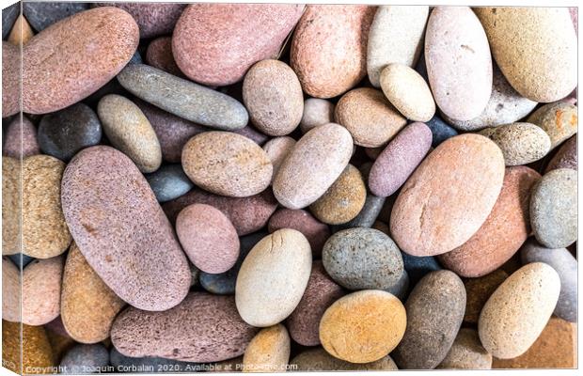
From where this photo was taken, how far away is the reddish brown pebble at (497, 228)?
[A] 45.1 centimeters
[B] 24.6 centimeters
A
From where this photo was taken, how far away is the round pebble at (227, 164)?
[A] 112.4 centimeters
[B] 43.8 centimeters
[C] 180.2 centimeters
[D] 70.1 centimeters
B
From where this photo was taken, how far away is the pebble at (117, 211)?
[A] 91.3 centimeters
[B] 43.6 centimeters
B
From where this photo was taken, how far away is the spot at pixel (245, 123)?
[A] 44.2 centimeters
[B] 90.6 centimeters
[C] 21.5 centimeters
A
